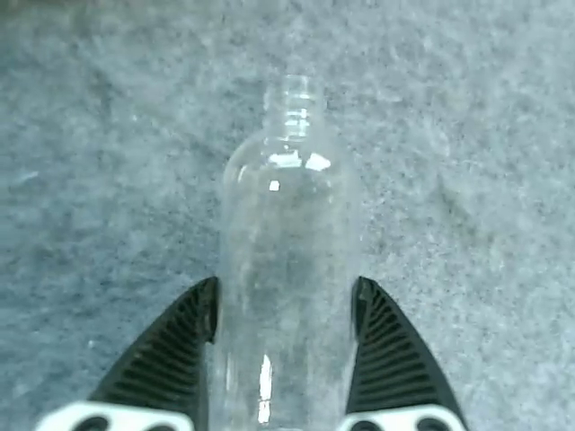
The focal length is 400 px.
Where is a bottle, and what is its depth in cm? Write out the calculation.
Location: (284, 347)
Opposite edges: (221, 250), (356, 259)
Span in the image = √((356 - 221)² + (259 - 250)²) = 135 px
Physical span ≈ 4.6 cm
Distance = focal length · physical span / span in the image = 400 · 4.6 / 135 = 13.6 cm
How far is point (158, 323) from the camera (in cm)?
9.8
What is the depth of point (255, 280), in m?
0.13
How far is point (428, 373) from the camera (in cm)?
8.5
